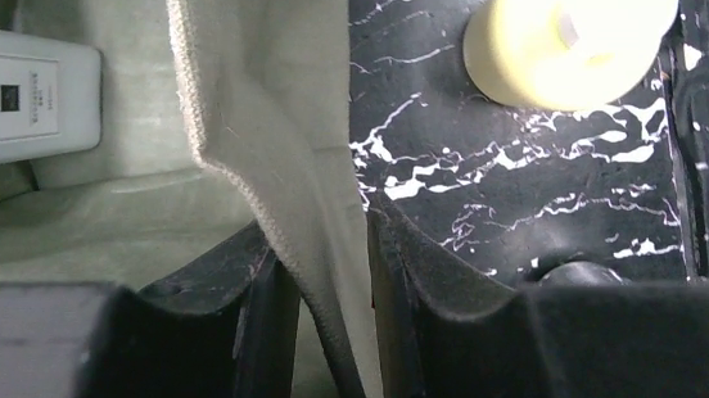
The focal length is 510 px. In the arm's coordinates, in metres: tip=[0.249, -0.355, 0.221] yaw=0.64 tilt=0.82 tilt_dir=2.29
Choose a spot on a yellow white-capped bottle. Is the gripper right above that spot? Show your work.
Yellow white-capped bottle: at (572, 28)
Spot straight below the gripper: (366, 147)
Gap right in the image ~ 0.084 m
Gap up in the image ~ 0.058 m
Image right, in the arm's axes = (cos(yaw), sin(yaw)) = (cos(0.64), sin(0.64)) = (0.802, 0.597)
Image up, in the arm's axes = (-sin(yaw), cos(yaw)) = (-0.597, 0.802)
Move = gap right * image right + gap up * image up = 0.084 * (0.802, 0.597) + 0.058 * (-0.597, 0.802) = (0.033, 0.097) m
New position = tip + move = (0.249, -0.355) + (0.033, 0.097) = (0.282, -0.258) m
Length of the move = sqrt(0.033**2 + 0.097**2) = 0.102 m
Lined up (within 0.02 m)? 0.102 >= 0.02, so no
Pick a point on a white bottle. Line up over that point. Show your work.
White bottle: at (21, 94)
Spot straight below the gripper: (366, 147)
Gap right in the image ~ -0.193 m
Gap up in the image ~ 0.035 m
Image right, in the arm's axes = (cos(yaw), sin(yaw)) = (cos(0.64), sin(0.64)) = (0.802, 0.597)
Image up, in the arm's axes = (-sin(yaw), cos(yaw)) = (-0.597, 0.802)
Move = gap right * image right + gap up * image up = -0.193 * (0.802, 0.597) + 0.035 * (-0.597, 0.802) = (-0.176, -0.087) m
New position = tip + move = (0.249, -0.355) + (-0.176, -0.087) = (0.073, -0.442) m
Length of the move = sqrt((-0.176)**2 + (-0.087)**2) = 0.196 m
Lined up before the move (within 0.02 m)? 0.196 >= 0.02, so no
